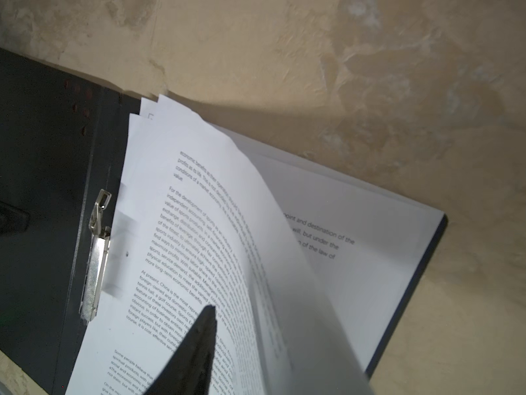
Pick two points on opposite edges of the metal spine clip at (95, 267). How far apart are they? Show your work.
Physical size ~ 10.2 cm
Endpoints: (90, 320), (103, 189)
Size in pixels = sqrt((103 - 90)**2 + (320 - 189)**2) = 132 px
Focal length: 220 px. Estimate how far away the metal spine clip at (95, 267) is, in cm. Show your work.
Depth = focal length * physical size / size in pixels = 220 * 10.2 / 132 = 17.0 cm
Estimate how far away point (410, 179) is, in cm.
13.0
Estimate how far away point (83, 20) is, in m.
0.19
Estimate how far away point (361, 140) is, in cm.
13.6
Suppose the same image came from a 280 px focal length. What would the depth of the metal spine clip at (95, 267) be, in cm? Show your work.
Depth = focal length * physical size / size in pixels = 280 * 10.2 / 132 = 21.6 cm
